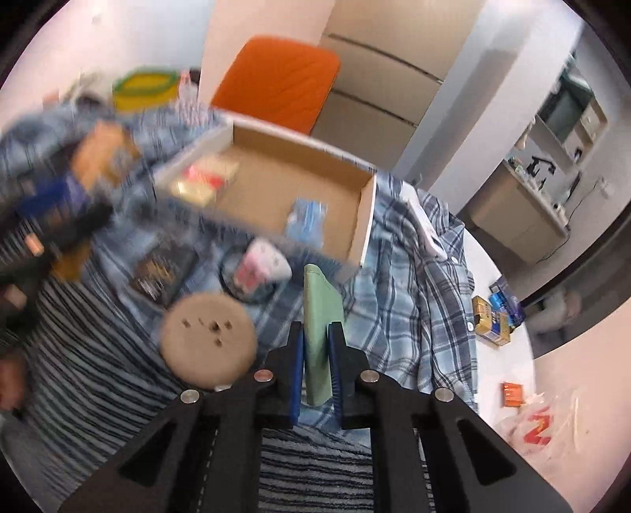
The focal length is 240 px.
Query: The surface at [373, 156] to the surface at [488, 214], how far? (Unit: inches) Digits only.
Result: 29.6
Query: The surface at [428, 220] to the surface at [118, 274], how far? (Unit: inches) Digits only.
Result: 16.7
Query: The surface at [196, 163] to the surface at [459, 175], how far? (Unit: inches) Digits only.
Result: 47.5
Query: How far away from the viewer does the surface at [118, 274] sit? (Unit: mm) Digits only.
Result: 169
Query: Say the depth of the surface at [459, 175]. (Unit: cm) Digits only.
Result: 101.3
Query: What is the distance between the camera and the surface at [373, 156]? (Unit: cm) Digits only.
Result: 101.8
